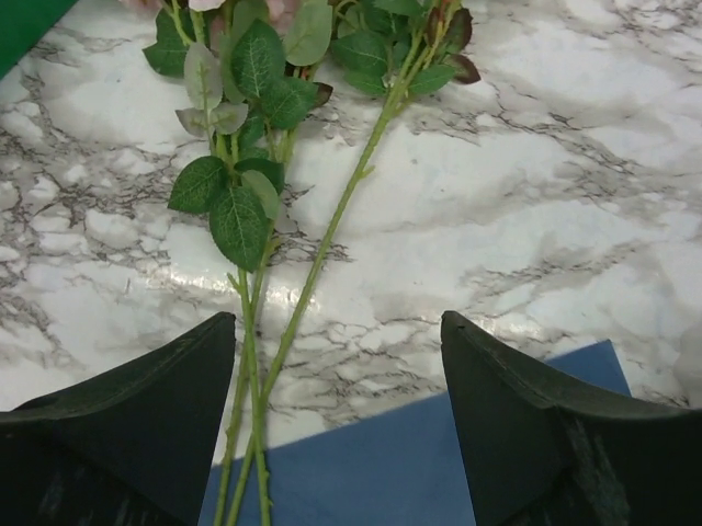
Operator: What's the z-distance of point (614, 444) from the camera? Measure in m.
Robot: 0.050 m.
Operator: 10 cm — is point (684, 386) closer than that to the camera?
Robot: no
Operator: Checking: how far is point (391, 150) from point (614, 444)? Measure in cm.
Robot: I get 27.0 cm.
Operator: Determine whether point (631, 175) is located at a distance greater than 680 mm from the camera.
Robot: no
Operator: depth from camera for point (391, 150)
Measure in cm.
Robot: Maybe 30.0 cm.
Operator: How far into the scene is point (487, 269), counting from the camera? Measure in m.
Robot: I'd estimate 0.288 m.
